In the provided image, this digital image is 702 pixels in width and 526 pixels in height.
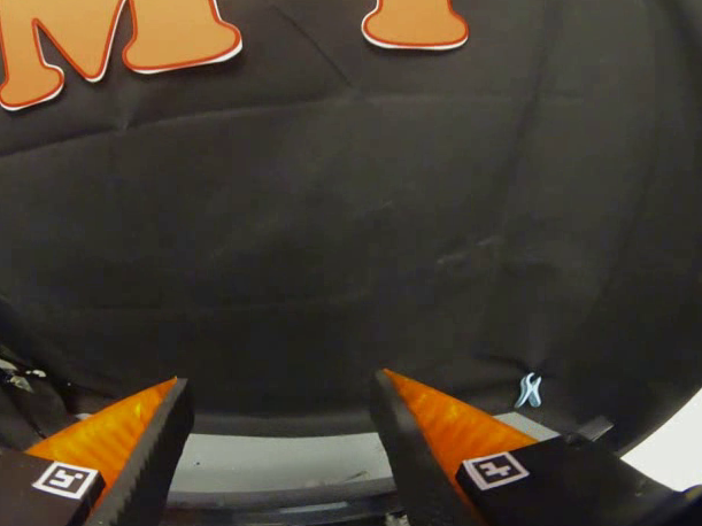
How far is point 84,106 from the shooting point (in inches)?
15.33

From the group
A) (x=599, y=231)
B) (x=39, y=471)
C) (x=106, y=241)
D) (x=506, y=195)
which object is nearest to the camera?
(x=39, y=471)

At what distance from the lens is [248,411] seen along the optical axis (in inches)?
35.97

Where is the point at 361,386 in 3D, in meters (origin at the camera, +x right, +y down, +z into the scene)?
(0.036, 0.345, 0.879)

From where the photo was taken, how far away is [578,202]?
2.114ft

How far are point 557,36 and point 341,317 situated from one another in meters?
0.719

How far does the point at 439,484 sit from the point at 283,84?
0.505 m

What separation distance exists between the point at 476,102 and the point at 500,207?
0.698 ft

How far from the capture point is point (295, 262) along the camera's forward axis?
24.47 inches

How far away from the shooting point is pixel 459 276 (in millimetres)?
702

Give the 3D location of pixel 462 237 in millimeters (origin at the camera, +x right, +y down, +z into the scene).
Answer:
(199, -49, 646)

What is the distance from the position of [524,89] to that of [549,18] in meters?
0.169

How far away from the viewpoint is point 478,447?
97 millimetres

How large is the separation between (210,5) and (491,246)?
2.093 feet

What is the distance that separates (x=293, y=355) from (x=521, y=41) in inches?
31.55

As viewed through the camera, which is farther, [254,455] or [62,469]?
[254,455]

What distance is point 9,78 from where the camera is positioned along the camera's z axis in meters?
0.316

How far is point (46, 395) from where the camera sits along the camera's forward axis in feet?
2.937

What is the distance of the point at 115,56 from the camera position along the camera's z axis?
1.174 feet

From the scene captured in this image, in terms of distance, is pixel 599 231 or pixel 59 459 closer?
pixel 59 459

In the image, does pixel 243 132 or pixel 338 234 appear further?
pixel 338 234

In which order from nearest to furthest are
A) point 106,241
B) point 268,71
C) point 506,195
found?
point 268,71 < point 106,241 < point 506,195

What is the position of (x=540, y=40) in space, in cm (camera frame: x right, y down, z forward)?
(33.8, -39.6, 45.5)
